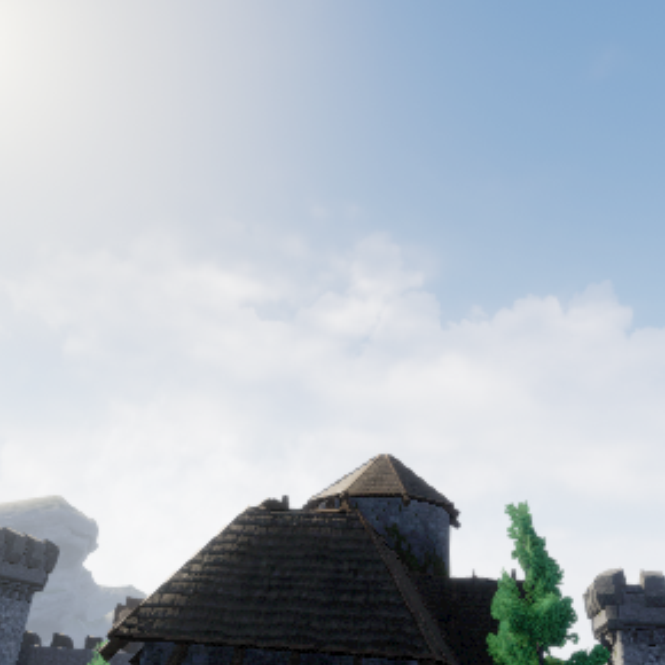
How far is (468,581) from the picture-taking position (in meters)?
29.0

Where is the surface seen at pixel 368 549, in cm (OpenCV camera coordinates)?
(84, 500, 1786)

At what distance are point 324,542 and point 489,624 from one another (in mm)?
12023

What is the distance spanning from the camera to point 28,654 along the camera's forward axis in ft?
193

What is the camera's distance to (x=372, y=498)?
29643mm

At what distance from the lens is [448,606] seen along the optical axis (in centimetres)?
2811

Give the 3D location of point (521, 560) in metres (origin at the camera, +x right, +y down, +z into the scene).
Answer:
(4.82, 5.69, 19.36)

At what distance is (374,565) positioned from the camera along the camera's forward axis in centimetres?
1744

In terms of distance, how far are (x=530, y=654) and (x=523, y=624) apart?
0.64 metres

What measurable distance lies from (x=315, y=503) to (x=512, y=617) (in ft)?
46.3

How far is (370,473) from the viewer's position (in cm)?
3121

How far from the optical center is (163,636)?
16.6 meters

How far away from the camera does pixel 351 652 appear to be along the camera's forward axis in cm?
1563

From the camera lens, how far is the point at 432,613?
2683cm

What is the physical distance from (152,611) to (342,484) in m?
14.6

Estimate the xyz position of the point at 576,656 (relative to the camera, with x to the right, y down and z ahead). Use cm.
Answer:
(561, 733, 1767)

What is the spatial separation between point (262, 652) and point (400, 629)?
309cm
